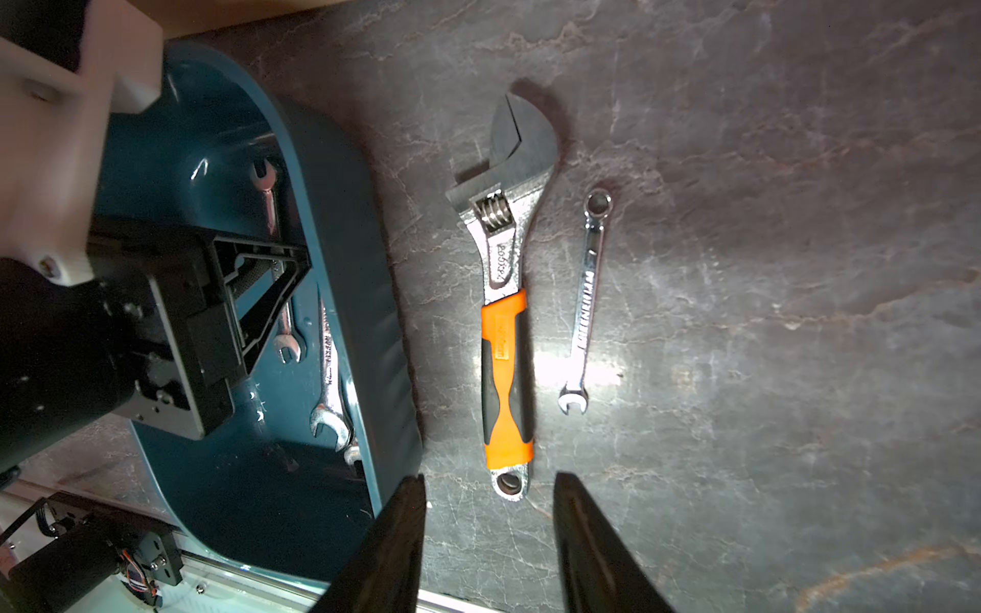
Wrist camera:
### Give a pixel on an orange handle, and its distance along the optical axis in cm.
<505, 340>, 17.6 centimeters

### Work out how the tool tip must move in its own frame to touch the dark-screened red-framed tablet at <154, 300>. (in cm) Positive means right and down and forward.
not visible

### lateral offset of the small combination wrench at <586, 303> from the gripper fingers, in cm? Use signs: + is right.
4.9

